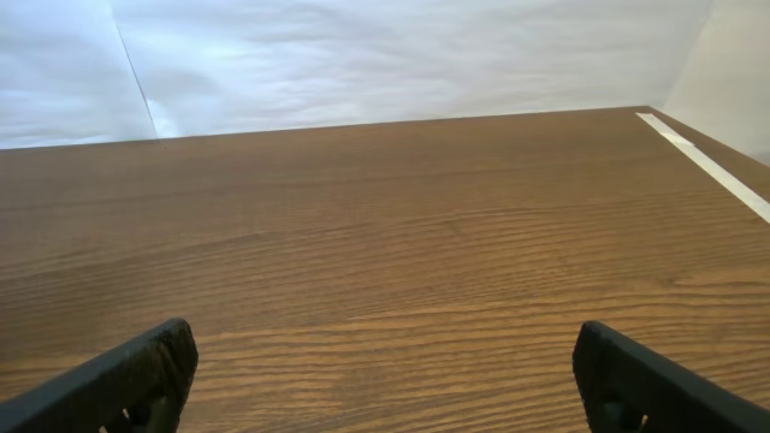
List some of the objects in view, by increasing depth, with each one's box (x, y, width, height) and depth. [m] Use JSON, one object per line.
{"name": "white tape strip", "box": [636, 113, 134, 110], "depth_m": 0.441}
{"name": "white sheet", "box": [0, 0, 155, 148], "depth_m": 0.524}
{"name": "white sheet", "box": [113, 0, 598, 137], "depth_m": 0.538}

